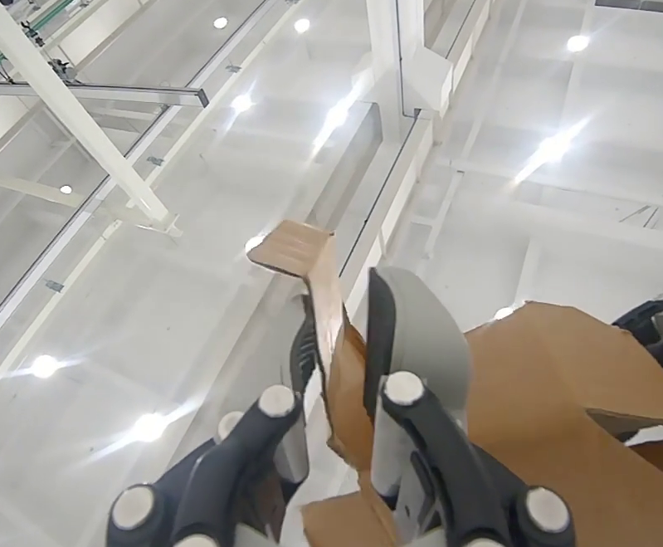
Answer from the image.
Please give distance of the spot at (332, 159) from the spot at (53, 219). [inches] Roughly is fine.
approximately 124 inches
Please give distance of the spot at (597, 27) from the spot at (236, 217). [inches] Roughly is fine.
approximately 189 inches
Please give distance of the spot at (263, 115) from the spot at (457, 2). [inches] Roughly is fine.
approximately 123 inches
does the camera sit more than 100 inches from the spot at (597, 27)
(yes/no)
yes
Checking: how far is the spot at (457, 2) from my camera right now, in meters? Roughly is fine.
approximately 5.50 meters
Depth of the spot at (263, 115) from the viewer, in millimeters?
approximately 5012 millimeters
